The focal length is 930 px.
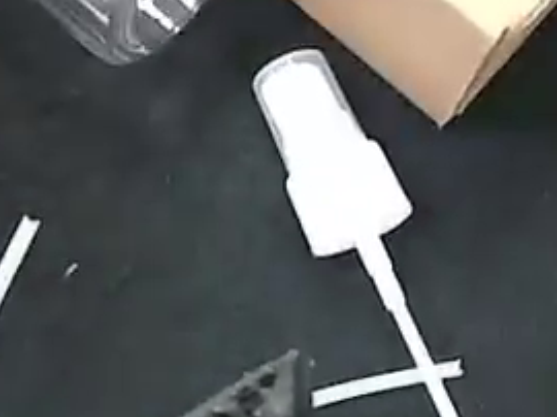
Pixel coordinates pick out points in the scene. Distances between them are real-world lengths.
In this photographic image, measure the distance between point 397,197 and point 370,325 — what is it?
30 millimetres

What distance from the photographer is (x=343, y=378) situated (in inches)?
7.81

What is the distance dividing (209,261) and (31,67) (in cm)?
5.7

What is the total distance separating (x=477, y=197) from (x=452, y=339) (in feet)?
0.108

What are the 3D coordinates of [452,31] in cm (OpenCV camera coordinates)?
(3.1, -3.1, 16.4)

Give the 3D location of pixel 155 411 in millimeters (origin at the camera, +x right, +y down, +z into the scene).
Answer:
(-25, 42, 198)

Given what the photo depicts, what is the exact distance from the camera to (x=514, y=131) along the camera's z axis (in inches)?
8.25

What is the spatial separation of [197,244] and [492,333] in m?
0.067

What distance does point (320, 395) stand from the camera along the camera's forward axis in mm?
197

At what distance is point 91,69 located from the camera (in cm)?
21.3

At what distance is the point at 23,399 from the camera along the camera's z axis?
19.8cm

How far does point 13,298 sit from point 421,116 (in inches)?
3.76

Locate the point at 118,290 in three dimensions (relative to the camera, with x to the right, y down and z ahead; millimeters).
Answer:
(-33, 17, 203)

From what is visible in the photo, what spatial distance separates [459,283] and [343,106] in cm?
4.7

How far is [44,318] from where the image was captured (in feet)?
0.662

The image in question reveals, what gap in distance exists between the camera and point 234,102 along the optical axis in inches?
8.30

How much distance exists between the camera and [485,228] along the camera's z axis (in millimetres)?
205

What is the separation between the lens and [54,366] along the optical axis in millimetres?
200
